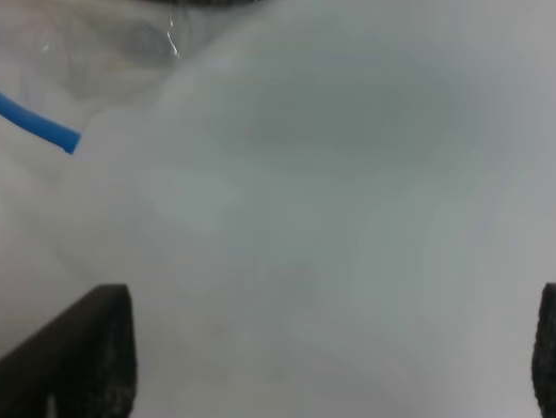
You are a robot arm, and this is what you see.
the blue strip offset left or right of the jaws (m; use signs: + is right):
-0.12
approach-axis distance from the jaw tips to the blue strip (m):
0.18
